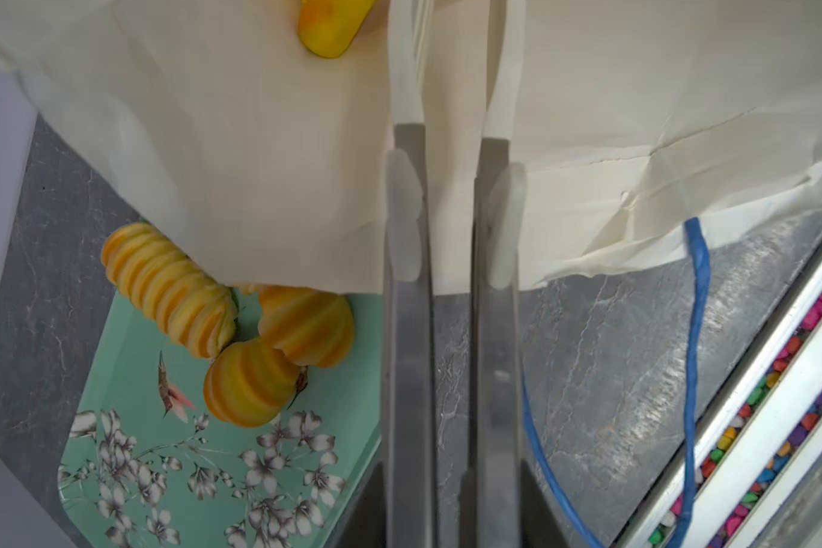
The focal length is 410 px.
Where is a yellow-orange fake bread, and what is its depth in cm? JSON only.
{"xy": [152, 271], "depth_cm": 36.0}
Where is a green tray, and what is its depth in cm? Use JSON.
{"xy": [160, 499], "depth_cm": 43.7}
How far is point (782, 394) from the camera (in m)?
0.257
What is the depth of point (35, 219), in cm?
47.9
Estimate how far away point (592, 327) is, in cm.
28.6
